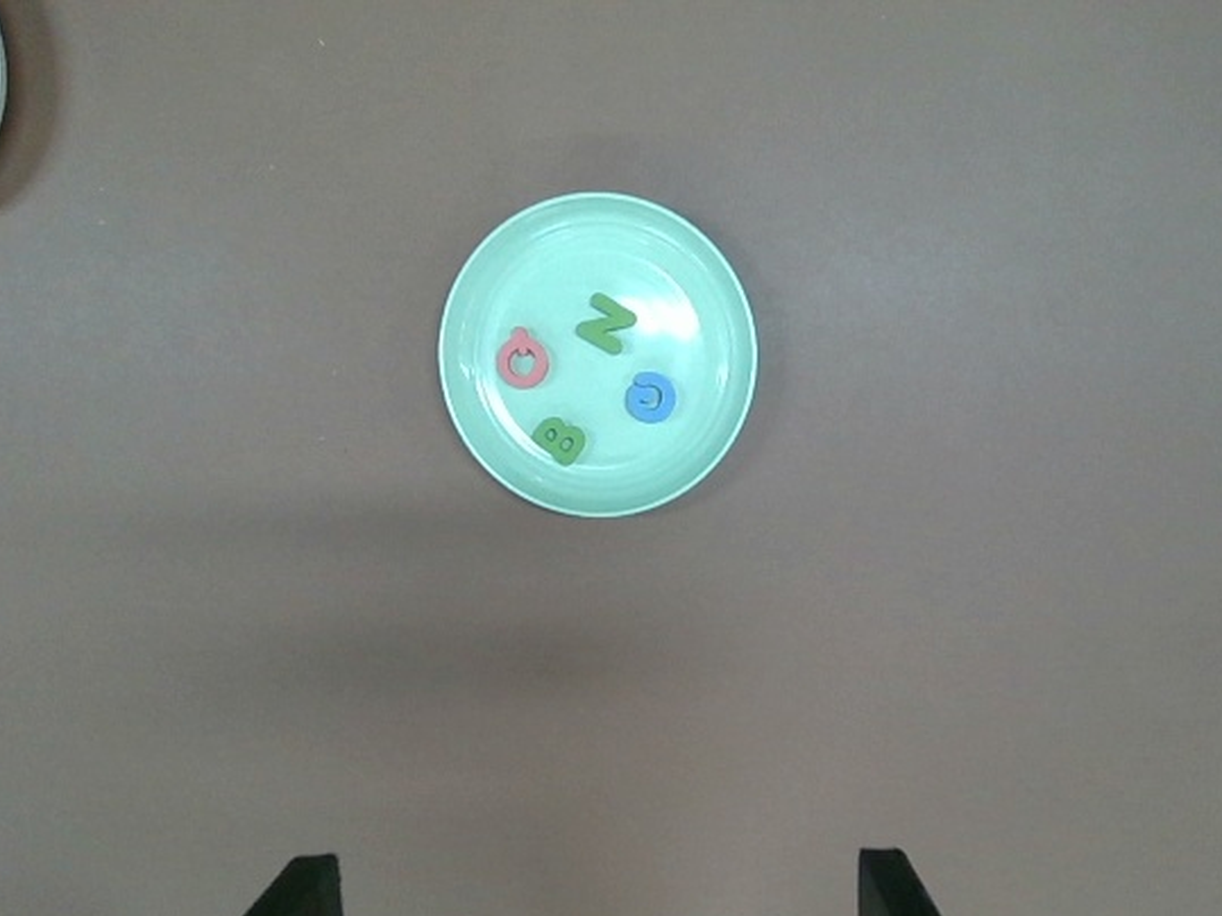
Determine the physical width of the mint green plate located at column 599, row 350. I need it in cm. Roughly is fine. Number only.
20
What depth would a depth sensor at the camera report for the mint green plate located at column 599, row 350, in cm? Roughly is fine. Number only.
57
